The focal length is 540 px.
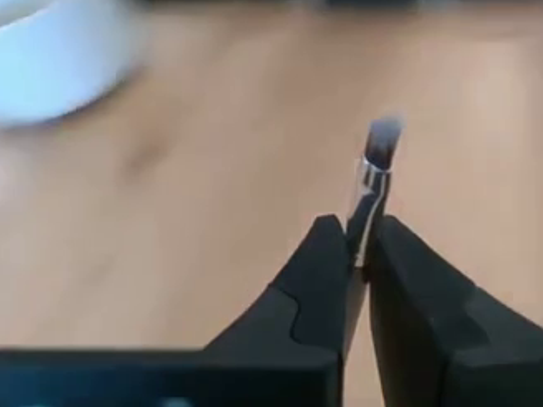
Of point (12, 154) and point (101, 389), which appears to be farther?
point (12, 154)

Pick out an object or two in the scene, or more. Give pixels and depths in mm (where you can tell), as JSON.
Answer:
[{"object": "white cup", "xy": [28, 33], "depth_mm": 347}, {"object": "ferrule", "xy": [361, 214]}, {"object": "thin makeup brush", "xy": [374, 177]}]

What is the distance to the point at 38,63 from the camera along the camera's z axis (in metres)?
0.362

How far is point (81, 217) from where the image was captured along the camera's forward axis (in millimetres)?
352

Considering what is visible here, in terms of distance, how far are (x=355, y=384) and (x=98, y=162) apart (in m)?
0.236

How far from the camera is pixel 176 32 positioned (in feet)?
1.574

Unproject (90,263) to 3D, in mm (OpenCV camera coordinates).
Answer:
(-106, 35, 326)

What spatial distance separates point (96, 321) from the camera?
0.299 m

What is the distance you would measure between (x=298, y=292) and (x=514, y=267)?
0.233m

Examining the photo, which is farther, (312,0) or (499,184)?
(312,0)

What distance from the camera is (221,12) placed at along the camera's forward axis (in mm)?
490

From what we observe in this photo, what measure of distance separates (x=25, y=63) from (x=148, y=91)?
0.314ft

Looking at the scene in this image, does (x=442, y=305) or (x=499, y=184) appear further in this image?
(x=499, y=184)

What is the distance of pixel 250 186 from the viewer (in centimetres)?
34.3

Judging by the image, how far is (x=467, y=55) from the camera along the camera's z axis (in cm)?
38.7

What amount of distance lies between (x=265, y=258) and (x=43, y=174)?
184mm

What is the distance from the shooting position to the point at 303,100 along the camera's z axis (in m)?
0.388

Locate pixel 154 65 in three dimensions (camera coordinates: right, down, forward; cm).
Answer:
(-9.8, -11.7, 45.1)
